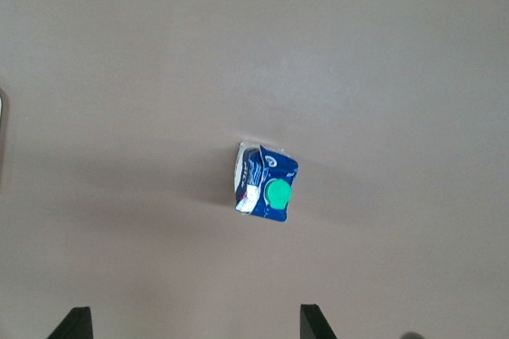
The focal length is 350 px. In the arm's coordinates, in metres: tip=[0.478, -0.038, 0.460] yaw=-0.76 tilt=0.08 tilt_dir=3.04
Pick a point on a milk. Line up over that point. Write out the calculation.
Milk: pixel (266, 184)
Where the gripper would land: (227, 173)
Error right in the image ≈ 0.053 m
Error up in the image ≈ 0.013 m, ignoring height (the point only appears below the landing spot because of the viewpoint)
Image right, in the arm's axes = (cos(yaw), sin(yaw)) = (cos(-0.76), sin(-0.76)) = (0.725, -0.689)
Image up, in the arm's axes = (-sin(yaw), cos(yaw)) = (0.689, 0.725)
Move = error right * image right + error up * image up = 0.053 * (0.725, -0.689) + 0.013 * (0.689, 0.725) = (0.047, -0.027) m
Target = tip + move = (0.478, -0.038) + (0.047, -0.027) = (0.525, -0.065) m
Length of the move = sqrt(0.047^2 + (-0.027)^2) = 0.054 m
Lined up before the move (within 0.02 m)? 0.054 >= 0.02, so no
